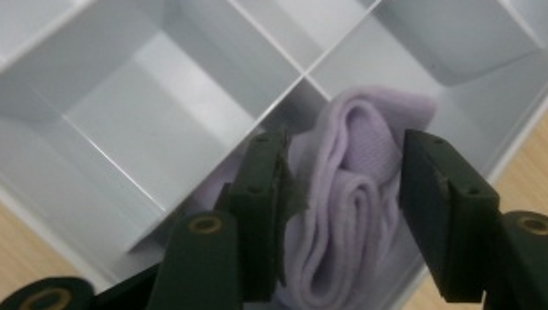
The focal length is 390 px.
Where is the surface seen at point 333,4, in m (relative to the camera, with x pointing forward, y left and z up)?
(0.189, -0.030, 0.075)

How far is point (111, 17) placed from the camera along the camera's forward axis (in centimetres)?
13.6

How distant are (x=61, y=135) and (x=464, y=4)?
17.5 centimetres

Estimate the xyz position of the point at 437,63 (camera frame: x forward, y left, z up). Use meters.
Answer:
(0.193, -0.085, 0.047)

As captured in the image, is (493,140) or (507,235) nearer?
(507,235)

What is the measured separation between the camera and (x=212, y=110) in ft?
0.58

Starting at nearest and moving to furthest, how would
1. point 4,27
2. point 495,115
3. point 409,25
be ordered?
1. point 495,115
2. point 4,27
3. point 409,25

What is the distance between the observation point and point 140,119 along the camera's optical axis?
0.17m

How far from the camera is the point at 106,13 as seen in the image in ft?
0.43

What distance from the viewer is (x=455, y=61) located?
0.606 feet

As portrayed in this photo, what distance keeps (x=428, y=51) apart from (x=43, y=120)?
6.98 inches

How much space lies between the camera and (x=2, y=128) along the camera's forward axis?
0.410ft

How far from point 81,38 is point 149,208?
73 mm

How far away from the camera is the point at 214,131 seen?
177 mm

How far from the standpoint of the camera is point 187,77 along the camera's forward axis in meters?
0.18

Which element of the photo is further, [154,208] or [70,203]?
[154,208]

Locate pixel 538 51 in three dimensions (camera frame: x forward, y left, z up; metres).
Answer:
(0.145, -0.106, 0.042)

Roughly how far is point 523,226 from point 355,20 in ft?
0.49

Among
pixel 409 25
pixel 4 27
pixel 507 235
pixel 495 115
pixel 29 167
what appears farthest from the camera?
pixel 409 25

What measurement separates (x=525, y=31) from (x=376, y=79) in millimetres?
68

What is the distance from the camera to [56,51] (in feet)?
0.42

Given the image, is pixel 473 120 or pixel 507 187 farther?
pixel 507 187

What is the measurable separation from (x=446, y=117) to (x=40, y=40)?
16.6 cm
